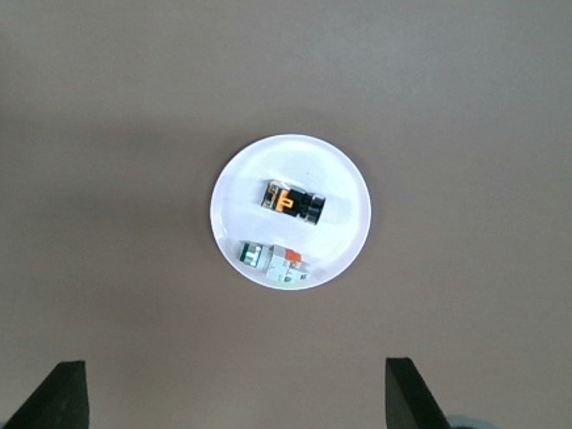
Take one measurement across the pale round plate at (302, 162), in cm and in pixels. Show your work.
Actual size ≈ 18.7 cm
Edges: (210, 212), (370, 212)
Size in pixels = 370 - 210 = 160 px
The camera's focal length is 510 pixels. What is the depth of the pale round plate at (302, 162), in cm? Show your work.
Distance = focal length * actual size / size in pixels = 510 * 18.7 / 160 = 59.6 cm
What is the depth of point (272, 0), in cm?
55.9
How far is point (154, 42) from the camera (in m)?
0.57
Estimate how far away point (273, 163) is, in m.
0.59
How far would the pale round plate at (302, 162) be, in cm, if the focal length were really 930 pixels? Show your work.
Distance = focal length * actual size / size in pixels = 930 * 18.7 / 160 = 108.7 cm
